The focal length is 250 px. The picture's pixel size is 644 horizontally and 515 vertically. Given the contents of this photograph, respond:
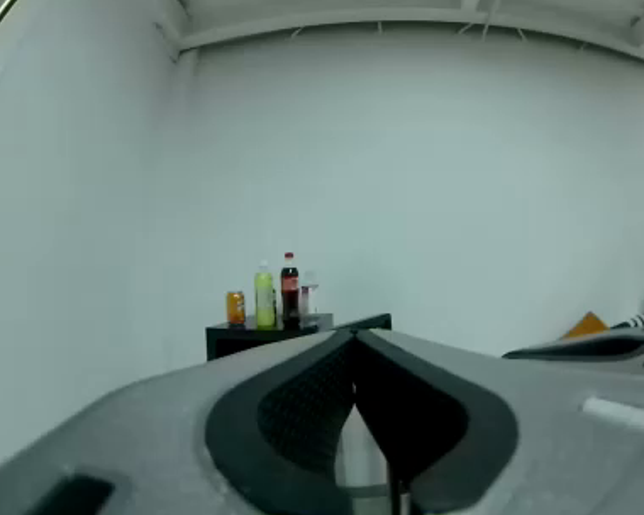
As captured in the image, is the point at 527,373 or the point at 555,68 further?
the point at 555,68

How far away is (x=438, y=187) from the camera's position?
44.77 inches

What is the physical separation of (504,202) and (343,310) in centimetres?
97.0

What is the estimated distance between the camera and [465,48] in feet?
3.712

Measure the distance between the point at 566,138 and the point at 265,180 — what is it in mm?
1810

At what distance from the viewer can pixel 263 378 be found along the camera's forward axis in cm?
7.9

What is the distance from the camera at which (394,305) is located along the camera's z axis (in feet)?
3.764

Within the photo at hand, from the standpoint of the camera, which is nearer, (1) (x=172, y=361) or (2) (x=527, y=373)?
(2) (x=527, y=373)

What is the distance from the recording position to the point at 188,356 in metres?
1.278

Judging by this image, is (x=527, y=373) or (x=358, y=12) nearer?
(x=527, y=373)

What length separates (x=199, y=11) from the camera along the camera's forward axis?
115.2 cm

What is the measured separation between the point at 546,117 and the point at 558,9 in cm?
96.1

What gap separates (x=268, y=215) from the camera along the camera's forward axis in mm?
1256

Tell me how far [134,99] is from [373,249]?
151.3 centimetres

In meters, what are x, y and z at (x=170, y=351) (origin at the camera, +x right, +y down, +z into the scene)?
(-0.809, 0.522, 1.293)

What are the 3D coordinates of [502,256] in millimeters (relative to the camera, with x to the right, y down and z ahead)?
(873, 25, 1076)

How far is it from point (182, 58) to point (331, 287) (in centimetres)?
179.3

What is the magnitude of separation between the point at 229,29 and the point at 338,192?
4.230 feet

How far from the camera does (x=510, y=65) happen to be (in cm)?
108.0

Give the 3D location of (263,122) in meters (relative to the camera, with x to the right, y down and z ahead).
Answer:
(-0.344, -0.739, 1.292)

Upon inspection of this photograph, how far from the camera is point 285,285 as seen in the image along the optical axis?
2.826 ft
